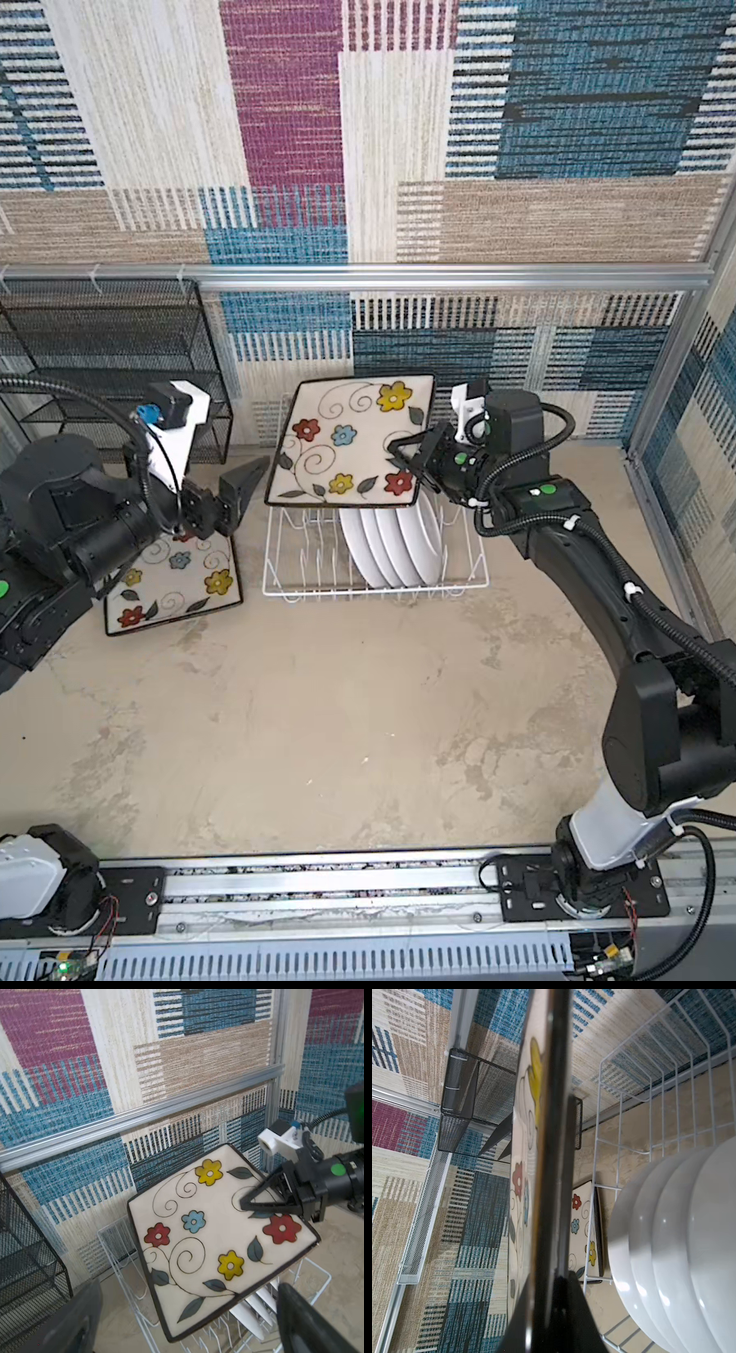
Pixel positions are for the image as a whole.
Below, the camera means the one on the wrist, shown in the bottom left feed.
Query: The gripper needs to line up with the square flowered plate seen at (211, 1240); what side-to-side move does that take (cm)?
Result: right by 3.0 cm
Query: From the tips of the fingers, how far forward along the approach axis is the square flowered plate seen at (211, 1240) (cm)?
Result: around 16.3 cm
